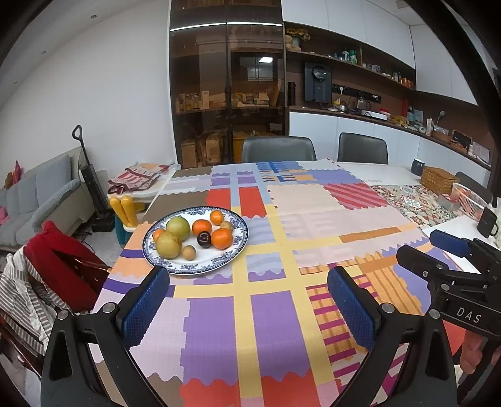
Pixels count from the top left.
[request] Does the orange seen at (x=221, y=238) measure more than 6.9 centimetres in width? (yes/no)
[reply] No.
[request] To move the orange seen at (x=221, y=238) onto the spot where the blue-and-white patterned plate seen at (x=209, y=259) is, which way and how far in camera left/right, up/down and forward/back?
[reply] Left 2.0 centimetres, down 3.6 centimetres and back 1.3 centimetres.
